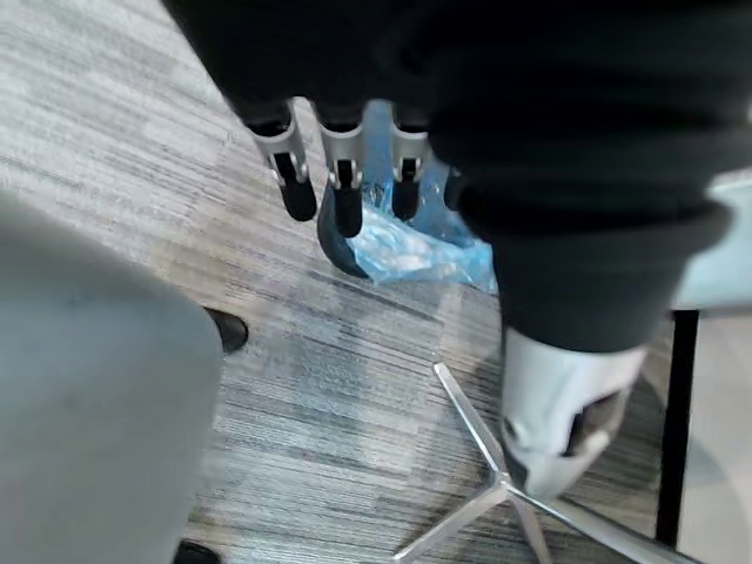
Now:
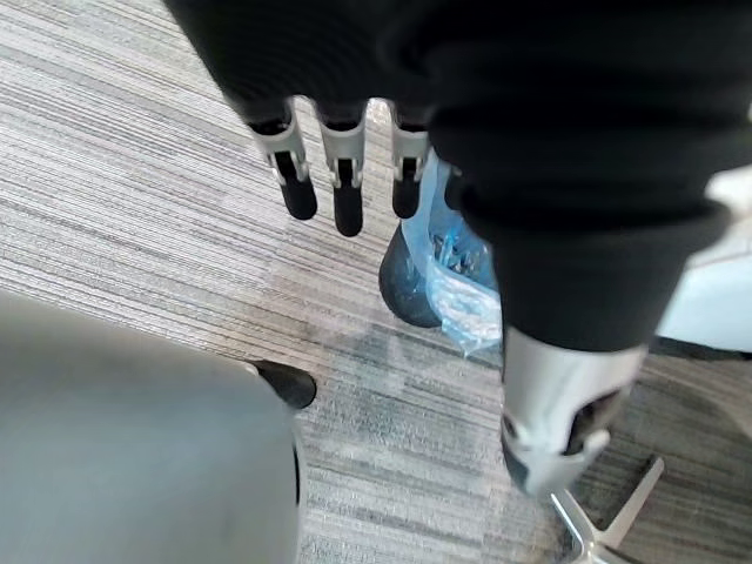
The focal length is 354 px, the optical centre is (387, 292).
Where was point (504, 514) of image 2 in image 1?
[430, 449]
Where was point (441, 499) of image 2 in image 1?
[371, 438]
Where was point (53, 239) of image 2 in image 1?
out of view
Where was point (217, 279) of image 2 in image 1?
[137, 214]
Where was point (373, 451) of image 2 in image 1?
[306, 394]
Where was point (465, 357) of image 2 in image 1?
[401, 308]
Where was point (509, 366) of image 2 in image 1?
on the gripper
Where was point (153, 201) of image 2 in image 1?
[62, 122]
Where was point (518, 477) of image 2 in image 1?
on the gripper
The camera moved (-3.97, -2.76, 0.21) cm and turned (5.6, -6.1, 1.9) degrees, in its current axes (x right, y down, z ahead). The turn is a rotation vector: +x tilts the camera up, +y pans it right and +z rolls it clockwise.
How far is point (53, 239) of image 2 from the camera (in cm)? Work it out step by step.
In image 1: out of view, so can't triangulate
Depth ≈ 50.4 cm
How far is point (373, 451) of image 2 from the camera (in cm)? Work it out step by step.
In image 1: (306, 394)
Lens distortion: small
Corrected for the turn = (306, 394) rotated by (-5.6, 6.1, -1.9) degrees = (347, 433)
Shift in x = 347 − 373 = -26 px
Pixels from centre = 347 − 387 = -40 px
Depth = (focal length × move right − pixels from centre × move ahead) / shift = (354 × (-3.97) − (-40) × 0.21) / (-26) = (-1405.38 − (-8.4)) / (-26) = -1396.98 / (-26) = 53.7 cm
